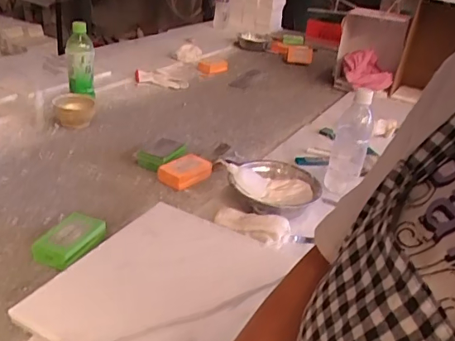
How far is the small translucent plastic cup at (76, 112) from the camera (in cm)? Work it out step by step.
Edges: (52, 110), (95, 110)
Real size ~ 9.8 cm
Apparent size = 95 - 52 = 43 px
Focal length ~ 470 px
Depth = focal length * real size / apparent size = 470 * 9.8 / 43 = 107.1 cm
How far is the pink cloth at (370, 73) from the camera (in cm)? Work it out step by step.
Edges: (344, 73), (392, 73)
Real size ~ 16.0 cm
Apparent size = 392 - 344 = 48 px
Depth = focal length * real size / apparent size = 470 * 16.0 / 48 = 156.7 cm
